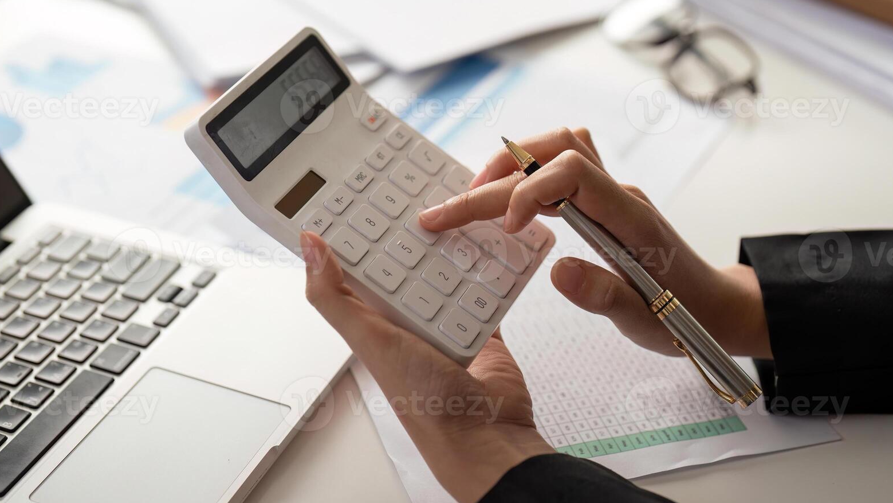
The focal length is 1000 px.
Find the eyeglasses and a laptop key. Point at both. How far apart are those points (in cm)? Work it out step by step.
Eyeglasses: at (682, 43), depth ≈ 68.7 cm
Laptop key: at (40, 434), depth ≈ 41.6 cm
Offset in the image plane ≈ 39.6 cm
Depth offset = 68.7 − 41.6 = 27.1 cm
Total distance = √(offset in the image plane² + depth offset²) = √(39.6² + 27.1²) = 48.0 cm
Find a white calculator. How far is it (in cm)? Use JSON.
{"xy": [362, 194], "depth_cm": 43.8}
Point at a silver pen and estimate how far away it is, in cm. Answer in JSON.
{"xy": [657, 301], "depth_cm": 41.7}
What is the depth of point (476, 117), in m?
0.640
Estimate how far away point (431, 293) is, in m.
0.418
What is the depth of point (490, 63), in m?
0.695
